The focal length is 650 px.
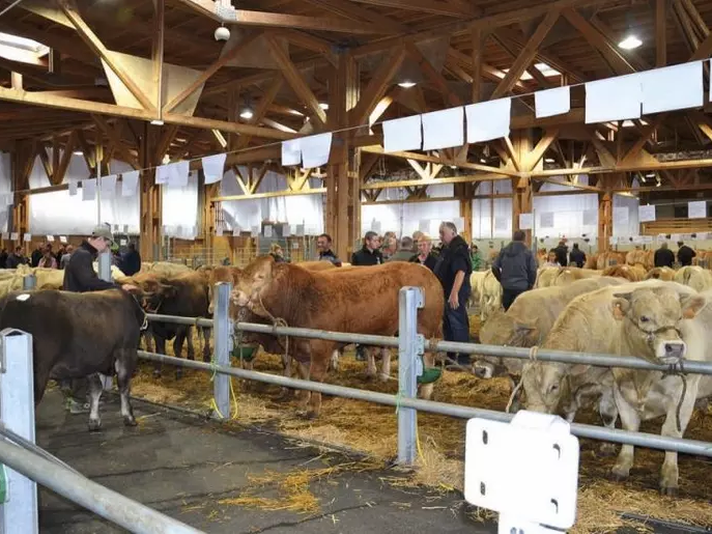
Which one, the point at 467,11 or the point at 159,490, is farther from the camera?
the point at 467,11

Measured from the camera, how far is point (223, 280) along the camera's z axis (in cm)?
716

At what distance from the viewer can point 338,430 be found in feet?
18.3

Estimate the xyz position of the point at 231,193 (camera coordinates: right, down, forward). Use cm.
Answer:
(-611, -361, 3170)

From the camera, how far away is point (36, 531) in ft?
6.37

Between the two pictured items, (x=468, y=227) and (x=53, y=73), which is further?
(x=468, y=227)

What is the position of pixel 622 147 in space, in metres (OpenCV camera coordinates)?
(7.97, -3.57, 19.30)

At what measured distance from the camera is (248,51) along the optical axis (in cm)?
1103

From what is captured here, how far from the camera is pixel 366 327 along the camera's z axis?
6.85m

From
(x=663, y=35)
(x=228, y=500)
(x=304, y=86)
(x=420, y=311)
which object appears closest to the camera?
(x=228, y=500)

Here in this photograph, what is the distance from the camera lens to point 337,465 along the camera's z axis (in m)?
4.70

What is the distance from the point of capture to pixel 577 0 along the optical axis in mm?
9612

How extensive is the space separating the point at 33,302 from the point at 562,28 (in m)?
8.77

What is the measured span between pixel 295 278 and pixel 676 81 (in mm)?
4042

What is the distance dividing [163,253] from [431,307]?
38.3 ft

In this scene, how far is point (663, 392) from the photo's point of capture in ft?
15.1

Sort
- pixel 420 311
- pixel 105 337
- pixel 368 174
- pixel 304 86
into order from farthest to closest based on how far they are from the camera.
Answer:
pixel 368 174, pixel 304 86, pixel 420 311, pixel 105 337

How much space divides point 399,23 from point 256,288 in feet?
22.3

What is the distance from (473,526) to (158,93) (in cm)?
850

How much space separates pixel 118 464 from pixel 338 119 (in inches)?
334

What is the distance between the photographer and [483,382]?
7.71 m

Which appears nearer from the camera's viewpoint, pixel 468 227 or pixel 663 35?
pixel 663 35

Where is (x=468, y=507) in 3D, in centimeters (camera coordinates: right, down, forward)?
(68, 146, 391)
